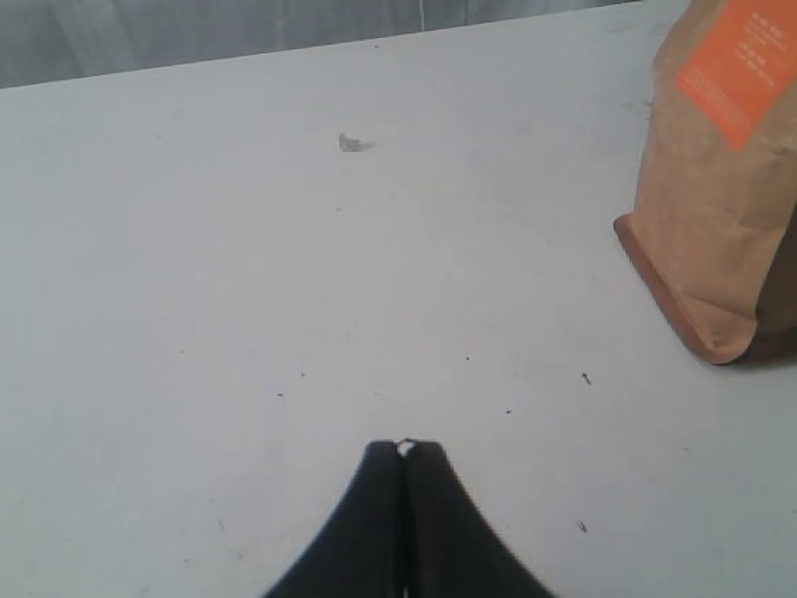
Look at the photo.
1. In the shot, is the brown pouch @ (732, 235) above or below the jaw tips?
The brown pouch @ (732, 235) appears above the jaw tips in the shot.
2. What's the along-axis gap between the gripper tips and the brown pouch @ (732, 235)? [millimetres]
Roughly 178 mm ahead of the tips.
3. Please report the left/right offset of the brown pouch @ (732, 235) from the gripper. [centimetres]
My estimate is 13.7 cm right.
